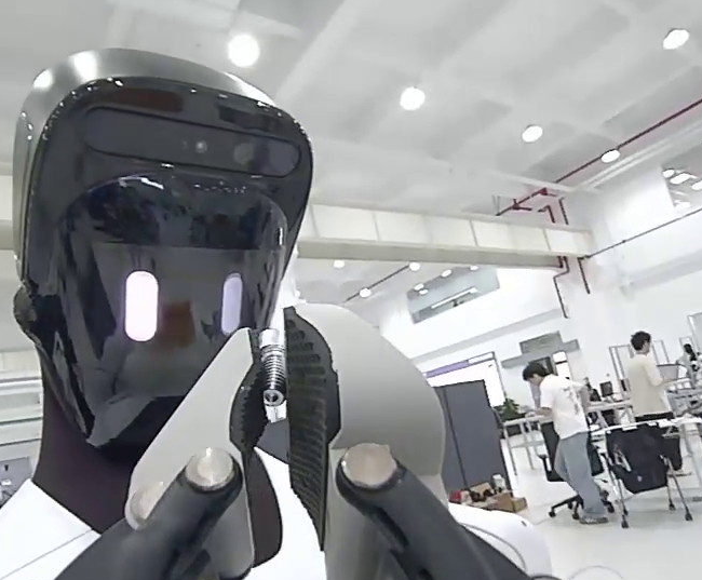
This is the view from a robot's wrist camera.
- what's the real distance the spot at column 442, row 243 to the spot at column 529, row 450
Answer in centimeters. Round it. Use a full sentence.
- The straight-line distance between the spot at column 442, row 243 and the spot at column 529, row 450 is 262 cm.
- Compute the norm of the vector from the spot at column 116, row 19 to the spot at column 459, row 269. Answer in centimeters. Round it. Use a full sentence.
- distance from the spot at column 116, row 19 to the spot at column 459, row 269 is roughly 463 cm
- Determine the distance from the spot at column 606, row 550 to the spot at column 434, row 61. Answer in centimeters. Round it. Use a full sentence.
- Between the spot at column 606, row 550 and the spot at column 434, row 61, the distance is 412 cm.
